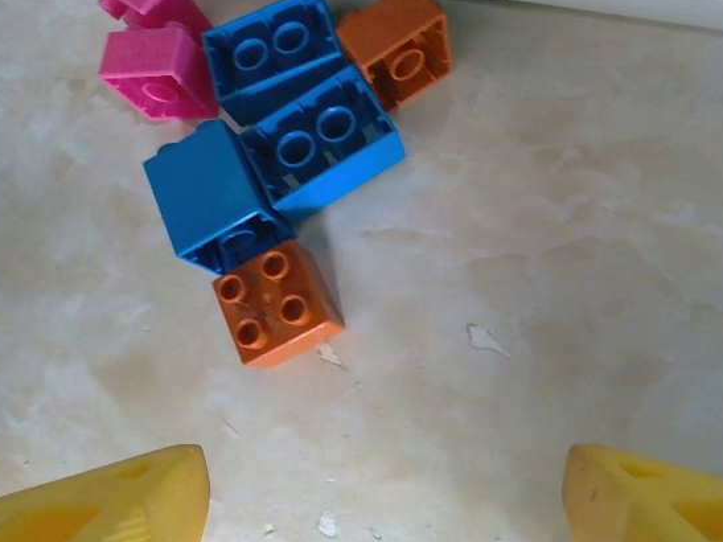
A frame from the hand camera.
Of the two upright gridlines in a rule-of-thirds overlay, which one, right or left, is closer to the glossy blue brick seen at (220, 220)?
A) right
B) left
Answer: B)
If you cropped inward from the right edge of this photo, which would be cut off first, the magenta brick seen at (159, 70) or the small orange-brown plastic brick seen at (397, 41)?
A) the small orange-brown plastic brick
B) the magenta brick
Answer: A)
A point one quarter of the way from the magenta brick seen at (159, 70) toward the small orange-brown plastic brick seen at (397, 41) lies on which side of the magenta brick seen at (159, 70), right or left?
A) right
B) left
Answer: A)
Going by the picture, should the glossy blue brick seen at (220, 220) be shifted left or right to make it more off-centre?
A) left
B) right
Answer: A)
